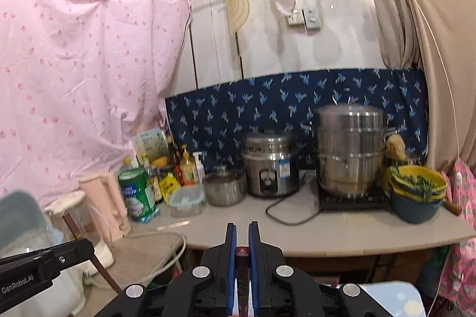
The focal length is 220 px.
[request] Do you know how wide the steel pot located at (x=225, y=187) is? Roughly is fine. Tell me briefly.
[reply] 17 cm
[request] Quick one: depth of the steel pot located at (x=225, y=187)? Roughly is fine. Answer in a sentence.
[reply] Its depth is about 86 cm.
